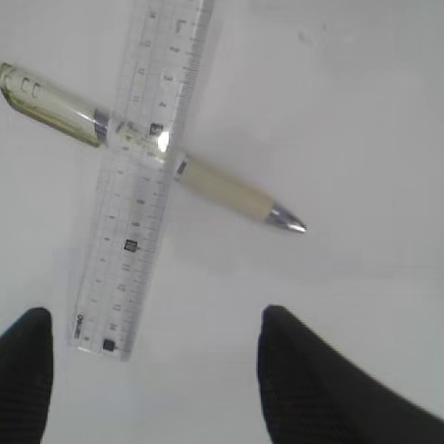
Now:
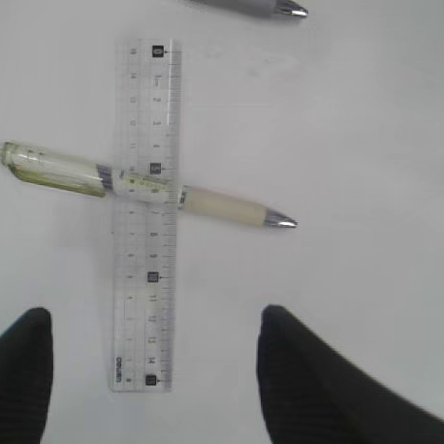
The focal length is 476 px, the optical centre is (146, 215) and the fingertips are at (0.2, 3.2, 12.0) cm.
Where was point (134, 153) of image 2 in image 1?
[136, 107]
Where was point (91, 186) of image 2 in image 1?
[84, 133]
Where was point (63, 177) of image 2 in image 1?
[57, 116]
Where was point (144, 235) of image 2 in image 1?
[129, 199]
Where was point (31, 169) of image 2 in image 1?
[24, 99]
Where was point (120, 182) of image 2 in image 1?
[115, 137]
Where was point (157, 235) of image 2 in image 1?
[144, 203]
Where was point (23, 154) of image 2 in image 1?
[18, 81]
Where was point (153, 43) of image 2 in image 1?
out of view
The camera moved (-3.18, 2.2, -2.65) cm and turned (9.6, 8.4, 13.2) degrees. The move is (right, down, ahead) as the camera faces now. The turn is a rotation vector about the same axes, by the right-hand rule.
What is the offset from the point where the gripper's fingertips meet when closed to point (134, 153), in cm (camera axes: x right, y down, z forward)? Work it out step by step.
Same point in image 1: (136, 107)
Lens distortion: small
Without the rotation = (136, 107) rotated by (-9.6, -8.4, -13.2) degrees = (52, 200)
Disparity in x = 52 − 134 = -82 px
Pixels from centre = 52 − 146 = -94 px
Depth = (focal length × move right − pixels from centre × move ahead) ÷ disparity = (476 × (-3.18) − (-94) × (-2.65)) ÷ (-82) = (-1513.68 − 249.1) ÷ (-82) = -1762.78 ÷ (-82) = 21.5 cm
Right of the camera = (x − centre x) × depth ÷ focal length = (134 − 146) × 21.5 ÷ 476 = -0.5 cm
Down from the camera = (y − centre y) × depth ÷ focal length = (153 − 215) × 21.5 ÷ 476 = -2.8 cm
Offset = (right, down, depth) − fingertips = (-0.5, -2.8, 21.5) − (0.2, 3.2, 12.0) = (-0.7, -6.0, 9.5) cm
Would the fingertips close on that exact spot? no
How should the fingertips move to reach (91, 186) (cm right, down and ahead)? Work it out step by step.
Same point in image 1: (84, 133)
Lens distortion: small
Without the rotation = (84, 133) rotated by (-9.6, -8.4, -13.2) degrees = (4, 236)
Disparity in x = 4 − 91 = -87 px
Pixels from centre = 4 − 146 = -142 px
Depth = (focal length × move right − pixels from centre × move ahead) ÷ disparity = (476 × (-3.18) − (-142) × (-2.65)) ÷ (-87) = (-1513.68 − 376.3) ÷ (-87) = -1889.98 ÷ (-87) = 21.7 cm
Right of the camera = (x − centre x) × depth ÷ focal length = (91 − 146) × 21.7 ÷ 476 = -2.5 cm
Down from the camera = (y − centre y) × depth ÷ focal length = (186 − 215) × 21.7 ÷ 476 = -1.3 cm
Offset = (right, down, depth) − fingertips = (-2.5, -1.3, 21.7) − (0.2, 3.2, 12.0) = (-2.7, -4.5, 9.7) cm
Would the fingertips close on that exact spot? no
